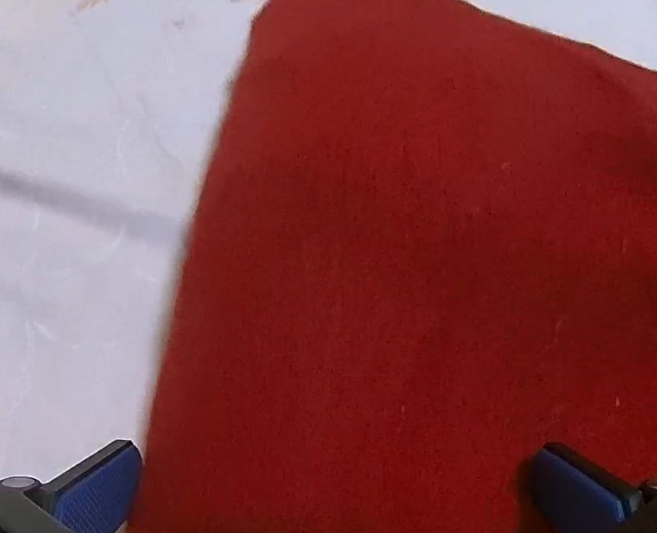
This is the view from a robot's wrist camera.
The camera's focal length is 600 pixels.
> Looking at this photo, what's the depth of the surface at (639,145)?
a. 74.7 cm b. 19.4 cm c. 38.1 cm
b
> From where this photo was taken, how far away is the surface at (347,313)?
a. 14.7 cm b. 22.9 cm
a
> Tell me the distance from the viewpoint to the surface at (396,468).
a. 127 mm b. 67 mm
a
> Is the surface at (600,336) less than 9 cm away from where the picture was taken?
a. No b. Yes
a
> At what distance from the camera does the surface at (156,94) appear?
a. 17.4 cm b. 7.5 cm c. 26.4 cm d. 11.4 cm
c
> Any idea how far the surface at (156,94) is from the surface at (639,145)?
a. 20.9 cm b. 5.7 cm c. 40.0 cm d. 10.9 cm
a
